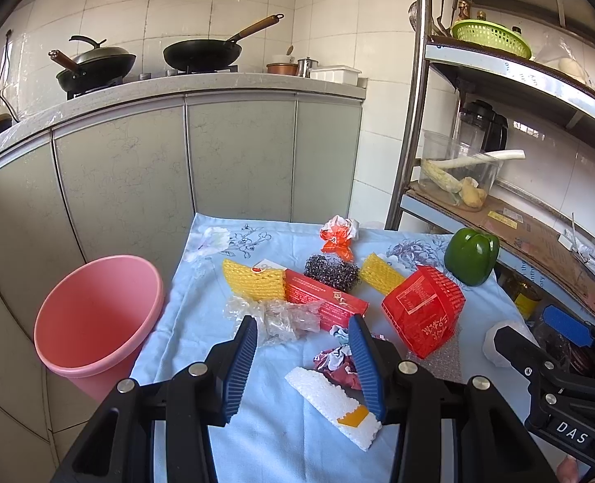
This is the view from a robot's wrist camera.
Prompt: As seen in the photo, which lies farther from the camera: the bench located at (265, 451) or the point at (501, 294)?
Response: The point at (501, 294)

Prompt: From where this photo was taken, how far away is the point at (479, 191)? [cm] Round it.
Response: 52cm

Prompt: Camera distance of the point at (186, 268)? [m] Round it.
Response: 0.34m

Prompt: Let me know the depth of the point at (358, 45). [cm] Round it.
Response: 89cm

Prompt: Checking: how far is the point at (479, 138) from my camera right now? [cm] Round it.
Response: 56cm

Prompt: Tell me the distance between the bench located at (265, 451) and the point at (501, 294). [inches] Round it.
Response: 16in

